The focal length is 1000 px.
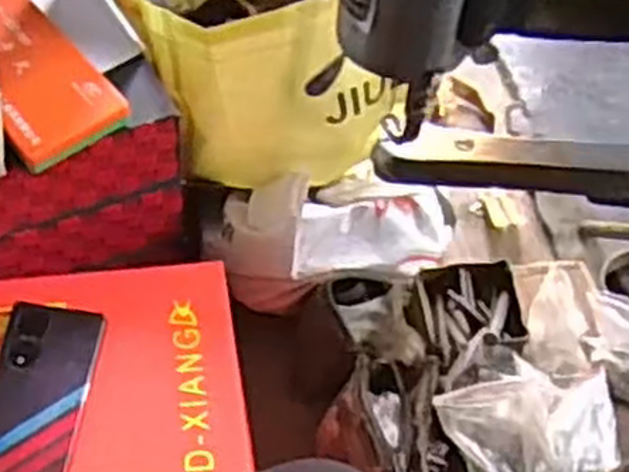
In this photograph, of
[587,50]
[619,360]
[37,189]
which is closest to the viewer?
[37,189]

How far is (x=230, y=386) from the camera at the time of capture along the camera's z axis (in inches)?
29.89

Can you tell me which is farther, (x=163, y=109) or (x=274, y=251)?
(x=274, y=251)

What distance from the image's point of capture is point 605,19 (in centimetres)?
41.0

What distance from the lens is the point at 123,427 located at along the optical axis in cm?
71.8

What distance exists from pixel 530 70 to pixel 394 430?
0.507 m

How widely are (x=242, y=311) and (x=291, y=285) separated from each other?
0.161ft

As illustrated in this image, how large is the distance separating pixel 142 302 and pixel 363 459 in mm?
208

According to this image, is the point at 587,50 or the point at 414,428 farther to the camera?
the point at 587,50

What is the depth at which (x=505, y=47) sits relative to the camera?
111.0cm

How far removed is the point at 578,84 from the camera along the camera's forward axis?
1095 mm

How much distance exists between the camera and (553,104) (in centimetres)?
107.5

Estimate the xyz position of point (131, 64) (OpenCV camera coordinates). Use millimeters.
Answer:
(-142, -133, 769)

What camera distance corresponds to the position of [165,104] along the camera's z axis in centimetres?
75.2

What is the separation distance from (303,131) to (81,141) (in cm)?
18.5

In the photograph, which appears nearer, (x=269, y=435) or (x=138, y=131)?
(x=138, y=131)

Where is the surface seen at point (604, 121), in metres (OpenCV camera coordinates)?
(0.294, -0.117, 1.051)

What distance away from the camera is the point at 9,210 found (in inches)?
29.12

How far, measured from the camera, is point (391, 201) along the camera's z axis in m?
0.861

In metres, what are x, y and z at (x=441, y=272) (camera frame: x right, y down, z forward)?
(0.103, 0.030, 0.832)

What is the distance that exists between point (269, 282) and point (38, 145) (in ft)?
0.778

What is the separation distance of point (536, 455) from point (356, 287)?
0.637 feet

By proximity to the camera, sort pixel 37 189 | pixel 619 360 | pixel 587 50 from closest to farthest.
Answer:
pixel 37 189 < pixel 619 360 < pixel 587 50
